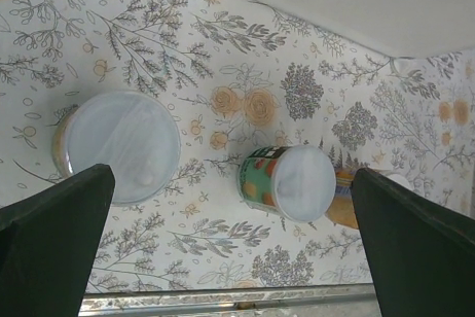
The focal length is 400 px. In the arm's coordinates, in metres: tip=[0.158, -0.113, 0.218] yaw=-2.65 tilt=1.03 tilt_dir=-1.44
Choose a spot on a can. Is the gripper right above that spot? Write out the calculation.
Can: at (287, 181)
Where the gripper would land: (132, 166)
Offset right in the image ~ 0.137 m
Offset up in the image ~ -0.017 m
Image right, in the arm's axes = (cos(yaw), sin(yaw)) = (cos(-2.65), sin(-2.65)) = (-0.882, -0.472)
Image up, in the arm's axes = (-sin(yaw), cos(yaw)) = (0.472, -0.882)
Move = offset right * image right + offset up * image up = 0.137 * (-0.882, -0.472) + (-0.017) * (0.472, -0.882) = (-0.129, -0.050) m
Target = tip + move = (0.158, -0.113) + (-0.129, -0.050) = (0.029, -0.163) m
Length of the move = sqrt((-0.129)**2 + (-0.050)**2) = 0.138 m
Lined up (within 0.02 m)? 0.138 >= 0.02, so no
